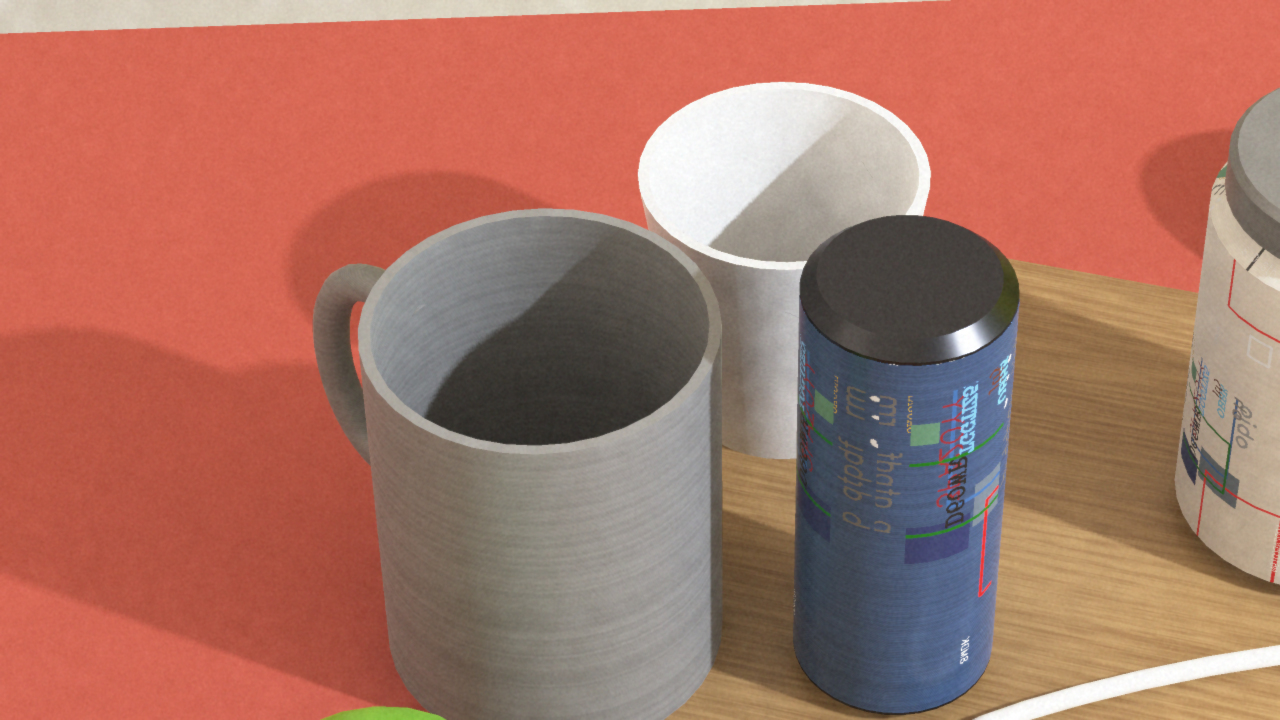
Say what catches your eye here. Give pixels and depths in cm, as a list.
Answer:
- cup [773, 208]: 96.2 cm

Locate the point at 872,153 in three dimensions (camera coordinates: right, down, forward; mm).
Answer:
(65, -58, 938)

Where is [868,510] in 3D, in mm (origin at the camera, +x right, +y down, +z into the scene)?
(56, 37, 823)

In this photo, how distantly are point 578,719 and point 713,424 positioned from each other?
89 millimetres

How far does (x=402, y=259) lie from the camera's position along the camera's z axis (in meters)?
0.849

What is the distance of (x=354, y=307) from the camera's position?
999 millimetres

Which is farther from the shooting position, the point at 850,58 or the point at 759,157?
the point at 850,58

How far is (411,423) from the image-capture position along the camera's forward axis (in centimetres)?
80.6

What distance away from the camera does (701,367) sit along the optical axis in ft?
2.682

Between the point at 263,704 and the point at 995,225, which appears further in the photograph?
the point at 995,225

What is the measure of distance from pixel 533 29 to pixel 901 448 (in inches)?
13.15

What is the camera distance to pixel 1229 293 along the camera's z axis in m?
0.855

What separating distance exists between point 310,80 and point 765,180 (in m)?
0.193

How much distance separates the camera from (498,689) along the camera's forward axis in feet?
2.812

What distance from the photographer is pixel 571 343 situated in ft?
2.920

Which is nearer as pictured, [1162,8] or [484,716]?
[484,716]

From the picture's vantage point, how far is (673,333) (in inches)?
34.11

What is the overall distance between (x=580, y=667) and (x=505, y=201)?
0.226 metres
